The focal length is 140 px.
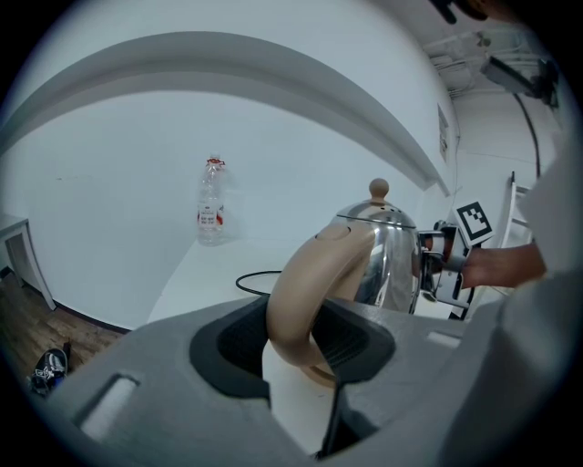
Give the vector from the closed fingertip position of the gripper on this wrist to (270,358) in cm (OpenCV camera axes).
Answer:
(-4.0, 13.1, 4.8)

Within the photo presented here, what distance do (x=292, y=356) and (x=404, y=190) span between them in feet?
4.121

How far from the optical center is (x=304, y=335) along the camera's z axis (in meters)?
0.088

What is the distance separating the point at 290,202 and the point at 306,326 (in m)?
0.541

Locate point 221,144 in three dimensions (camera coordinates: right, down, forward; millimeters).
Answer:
(-256, -321, 422)

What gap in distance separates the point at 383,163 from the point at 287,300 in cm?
97.5

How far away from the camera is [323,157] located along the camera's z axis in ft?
1.894

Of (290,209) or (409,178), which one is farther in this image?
(409,178)

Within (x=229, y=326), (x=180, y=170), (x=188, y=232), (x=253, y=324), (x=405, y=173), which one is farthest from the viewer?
(x=405, y=173)

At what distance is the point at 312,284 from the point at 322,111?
2.374ft

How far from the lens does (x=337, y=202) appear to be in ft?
2.232

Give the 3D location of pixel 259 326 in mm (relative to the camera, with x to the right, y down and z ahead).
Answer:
(-24, 69, 87)

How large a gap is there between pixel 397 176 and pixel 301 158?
76.6cm

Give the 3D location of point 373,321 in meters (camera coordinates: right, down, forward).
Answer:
(0.046, 0.050, 0.063)

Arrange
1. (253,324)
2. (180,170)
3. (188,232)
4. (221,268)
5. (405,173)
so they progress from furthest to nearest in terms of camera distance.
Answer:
(405,173) → (188,232) → (180,170) → (221,268) → (253,324)

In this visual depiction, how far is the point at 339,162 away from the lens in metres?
0.613

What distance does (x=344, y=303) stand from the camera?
0.087 metres

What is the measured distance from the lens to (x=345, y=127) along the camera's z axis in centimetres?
56.3

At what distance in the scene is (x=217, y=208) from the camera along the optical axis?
41.4 centimetres

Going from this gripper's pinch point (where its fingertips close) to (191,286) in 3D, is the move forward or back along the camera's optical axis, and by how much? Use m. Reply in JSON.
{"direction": "forward", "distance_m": 0.139}

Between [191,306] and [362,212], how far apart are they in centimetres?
31.1

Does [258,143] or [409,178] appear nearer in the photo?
[258,143]

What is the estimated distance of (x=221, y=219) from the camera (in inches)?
17.34

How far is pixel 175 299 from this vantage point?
203 mm

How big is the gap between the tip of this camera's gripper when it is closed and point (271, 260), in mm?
337

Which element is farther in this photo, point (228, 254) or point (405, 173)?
point (405, 173)

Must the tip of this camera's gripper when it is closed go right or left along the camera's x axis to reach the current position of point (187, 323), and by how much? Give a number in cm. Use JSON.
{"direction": "left", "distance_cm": 6.4}
